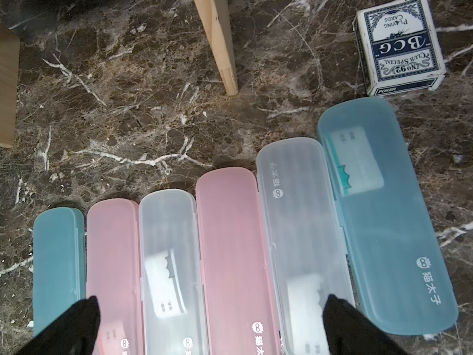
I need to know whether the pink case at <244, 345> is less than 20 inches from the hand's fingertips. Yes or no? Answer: Yes
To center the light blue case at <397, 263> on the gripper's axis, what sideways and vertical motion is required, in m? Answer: Move the gripper 0.179 meters right and 0.081 meters down.
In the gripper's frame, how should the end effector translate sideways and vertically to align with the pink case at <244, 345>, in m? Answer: The in-plane displacement from the gripper axis to the pink case at <244, 345> amounts to 0.037 meters right and 0.169 meters down.
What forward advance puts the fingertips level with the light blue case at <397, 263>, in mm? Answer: About 102 millimeters.
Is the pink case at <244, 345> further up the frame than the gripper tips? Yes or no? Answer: No.
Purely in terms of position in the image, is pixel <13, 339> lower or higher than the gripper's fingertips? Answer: Pixel <13, 339> is lower in the image.
